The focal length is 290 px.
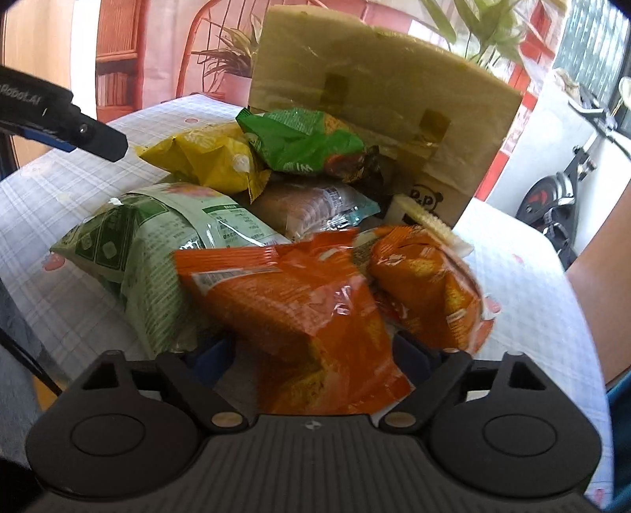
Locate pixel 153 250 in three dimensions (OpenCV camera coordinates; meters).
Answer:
(-0.087, -0.007, 0.144)

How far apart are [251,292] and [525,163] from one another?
5.896ft

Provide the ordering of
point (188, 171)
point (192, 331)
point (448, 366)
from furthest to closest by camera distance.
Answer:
point (188, 171), point (192, 331), point (448, 366)

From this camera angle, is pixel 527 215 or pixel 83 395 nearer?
pixel 83 395

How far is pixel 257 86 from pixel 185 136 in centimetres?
14.0

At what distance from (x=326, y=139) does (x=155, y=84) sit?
0.691m

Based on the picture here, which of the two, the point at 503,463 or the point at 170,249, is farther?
the point at 170,249

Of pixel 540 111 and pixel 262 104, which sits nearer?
pixel 262 104

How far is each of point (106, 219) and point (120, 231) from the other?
0.017 metres

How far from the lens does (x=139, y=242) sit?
145 millimetres

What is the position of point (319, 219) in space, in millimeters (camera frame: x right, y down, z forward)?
(5, -36, 239)

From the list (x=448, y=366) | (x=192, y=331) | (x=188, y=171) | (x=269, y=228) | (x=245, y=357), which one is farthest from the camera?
(x=188, y=171)

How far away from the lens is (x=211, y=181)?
0.768ft

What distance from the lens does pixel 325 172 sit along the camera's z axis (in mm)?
242

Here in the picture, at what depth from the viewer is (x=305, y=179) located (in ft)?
0.844

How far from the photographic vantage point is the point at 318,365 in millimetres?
108

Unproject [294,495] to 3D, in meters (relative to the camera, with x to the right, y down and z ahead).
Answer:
(-0.003, 0.037, 0.036)

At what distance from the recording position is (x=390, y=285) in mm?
203

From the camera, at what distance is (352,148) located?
223 mm

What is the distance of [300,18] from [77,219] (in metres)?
0.325

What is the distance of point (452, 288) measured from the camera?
0.189 m

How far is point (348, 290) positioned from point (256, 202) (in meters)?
0.136

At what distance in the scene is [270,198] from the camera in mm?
238
